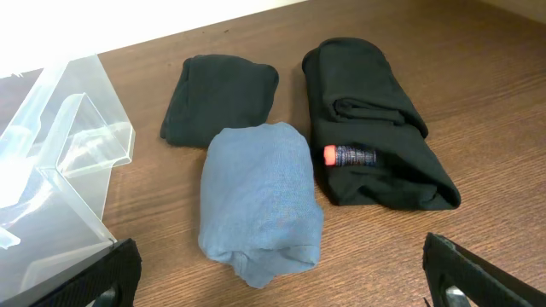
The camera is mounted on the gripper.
Q: Would the black cloth located at (363, 112) have to move rightward in the picture to reach its centre?
A: No.
Q: Is the black cloth located at (363, 112)'s pixel x-coordinate less than half the image width?
A: No.
